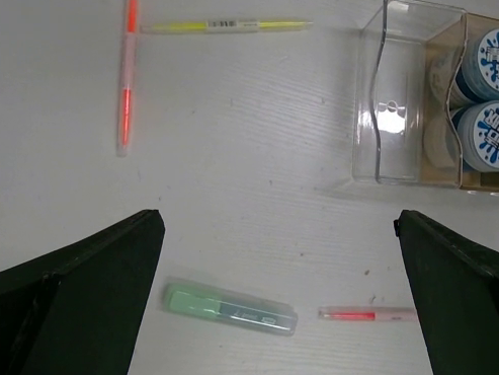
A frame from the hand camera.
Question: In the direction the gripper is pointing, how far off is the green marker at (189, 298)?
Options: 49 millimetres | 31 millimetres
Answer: 49 millimetres

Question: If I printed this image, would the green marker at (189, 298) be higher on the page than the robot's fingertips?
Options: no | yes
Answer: no

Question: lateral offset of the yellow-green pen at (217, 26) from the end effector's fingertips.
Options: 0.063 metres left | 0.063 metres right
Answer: 0.063 metres left

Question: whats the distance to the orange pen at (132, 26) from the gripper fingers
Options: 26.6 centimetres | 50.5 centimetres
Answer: 26.6 centimetres

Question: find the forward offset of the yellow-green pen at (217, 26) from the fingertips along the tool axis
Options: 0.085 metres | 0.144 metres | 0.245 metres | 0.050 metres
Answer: 0.245 metres

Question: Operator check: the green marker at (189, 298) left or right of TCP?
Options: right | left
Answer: left

